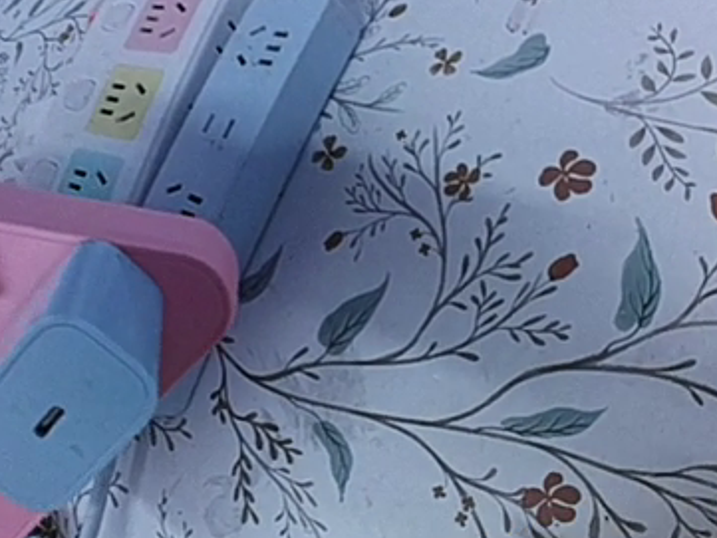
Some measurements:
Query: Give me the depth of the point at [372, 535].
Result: Roughly 0.197 meters from the viewpoint.
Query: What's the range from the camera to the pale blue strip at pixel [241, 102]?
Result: Maybe 0.245 meters.
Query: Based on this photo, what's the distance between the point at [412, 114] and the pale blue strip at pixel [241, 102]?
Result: Approximately 0.064 meters.
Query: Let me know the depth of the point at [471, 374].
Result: I'd estimate 0.196 meters.
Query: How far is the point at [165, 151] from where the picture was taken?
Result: 0.269 meters from the camera.
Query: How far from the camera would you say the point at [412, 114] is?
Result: 0.236 meters or so.
